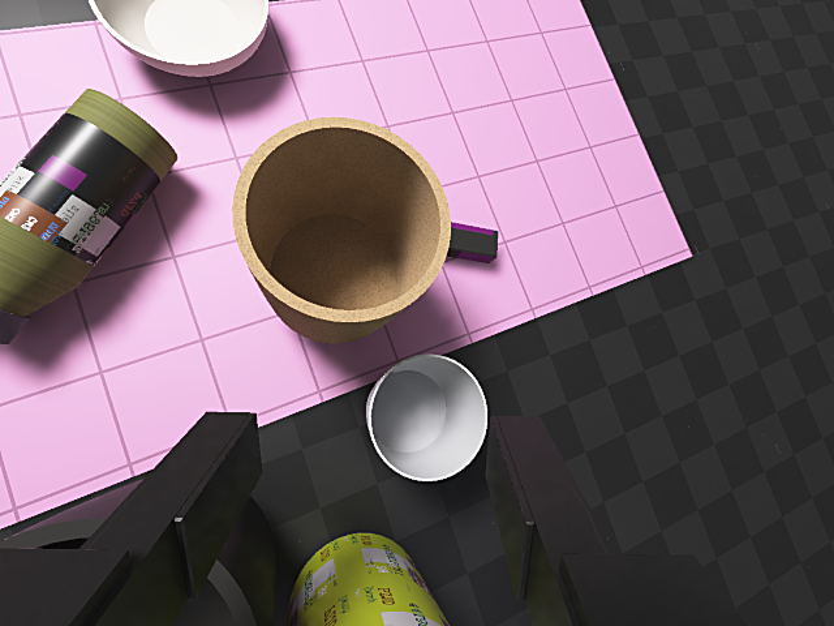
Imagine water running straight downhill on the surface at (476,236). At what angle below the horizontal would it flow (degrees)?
0°

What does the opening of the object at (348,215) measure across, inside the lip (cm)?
7.1 centimetres

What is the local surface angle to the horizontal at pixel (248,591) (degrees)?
89°

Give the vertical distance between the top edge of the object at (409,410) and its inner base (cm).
4.5 centimetres

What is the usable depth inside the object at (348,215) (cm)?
8.1 centimetres

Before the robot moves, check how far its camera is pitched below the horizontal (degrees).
73°

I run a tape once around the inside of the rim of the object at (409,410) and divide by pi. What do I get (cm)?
5.3 centimetres

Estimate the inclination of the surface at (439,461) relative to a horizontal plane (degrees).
84°

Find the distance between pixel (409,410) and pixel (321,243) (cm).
10.5 centimetres

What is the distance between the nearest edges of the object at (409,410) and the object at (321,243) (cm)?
1.8 centimetres

